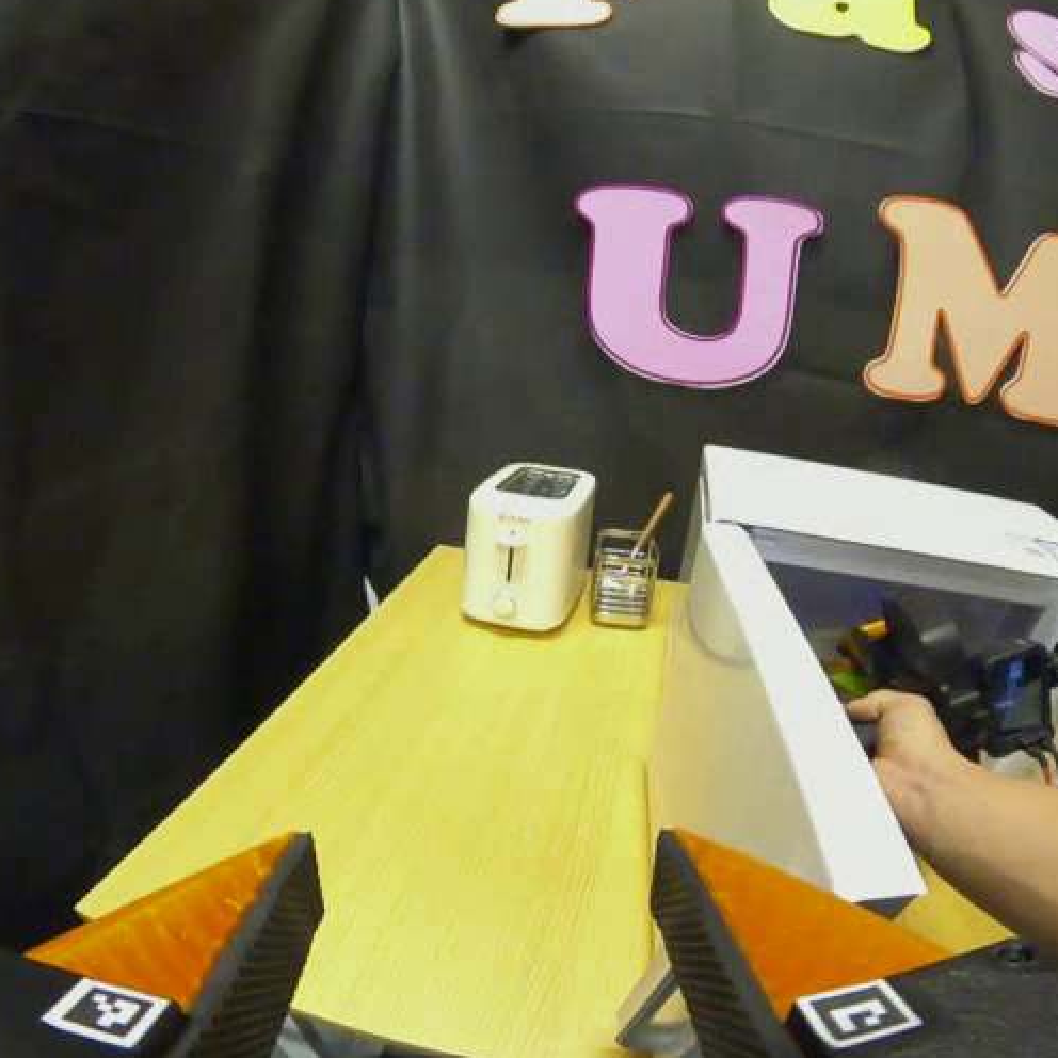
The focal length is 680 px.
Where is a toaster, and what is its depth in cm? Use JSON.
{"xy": [525, 544], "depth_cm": 68.0}
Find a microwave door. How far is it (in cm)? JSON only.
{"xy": [771, 726], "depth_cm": 24.2}
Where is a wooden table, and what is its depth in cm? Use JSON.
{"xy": [429, 811], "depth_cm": 45.5}
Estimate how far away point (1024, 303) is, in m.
0.625
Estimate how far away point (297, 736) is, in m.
0.522
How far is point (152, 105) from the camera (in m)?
0.441
